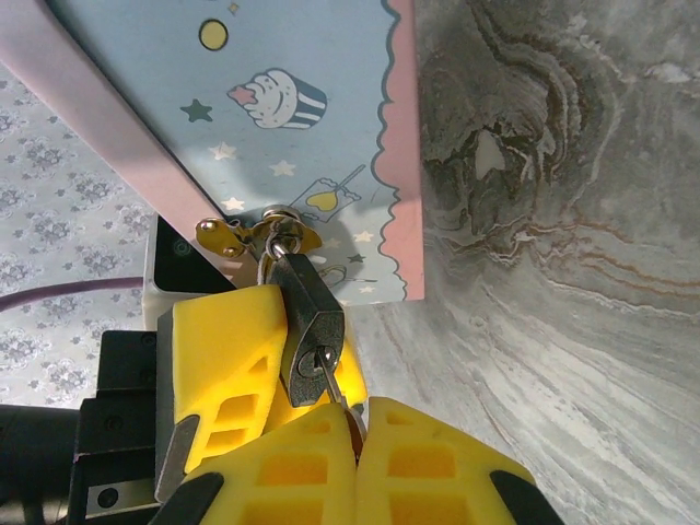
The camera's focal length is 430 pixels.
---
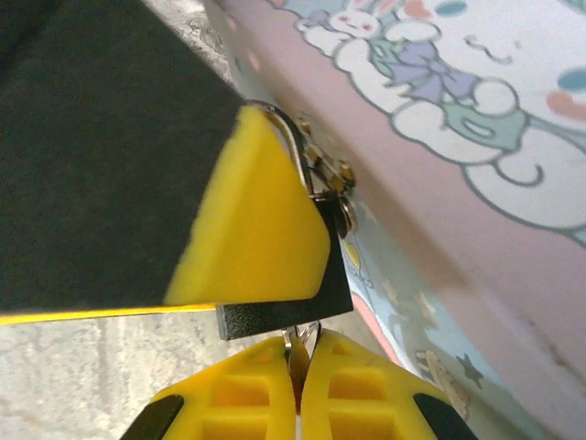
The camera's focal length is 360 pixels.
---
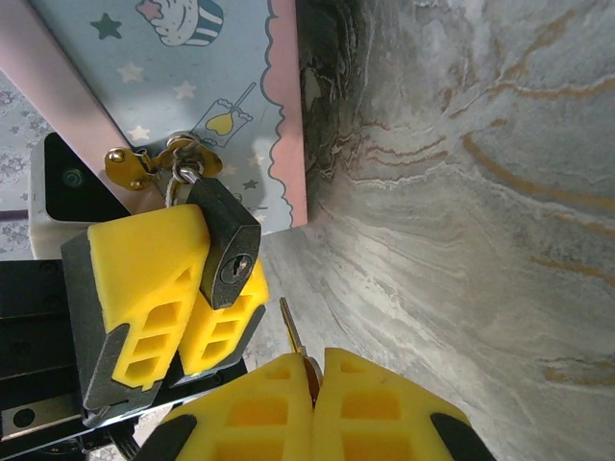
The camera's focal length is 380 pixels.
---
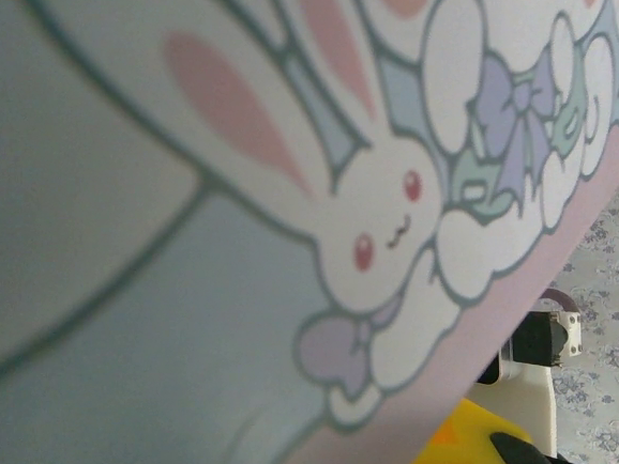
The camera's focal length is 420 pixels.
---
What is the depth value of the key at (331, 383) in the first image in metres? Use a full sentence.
The distance between the camera and the key at (331, 383) in the first image comes out to 0.111 m.

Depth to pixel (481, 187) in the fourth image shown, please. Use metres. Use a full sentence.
From where the picture was taken, pixel (481, 187) in the fourth image shown is about 0.066 m away.

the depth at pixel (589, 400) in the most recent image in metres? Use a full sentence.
Pixel (589, 400) in the most recent image is at a depth of 0.570 m.

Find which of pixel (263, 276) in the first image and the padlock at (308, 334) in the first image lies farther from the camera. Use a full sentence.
Checking pixel (263, 276) in the first image against the padlock at (308, 334) in the first image, the farther from the camera turns out to be pixel (263, 276) in the first image.

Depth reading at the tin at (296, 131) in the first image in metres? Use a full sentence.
The picture puts the tin at (296, 131) in the first image at a depth of 0.099 m.

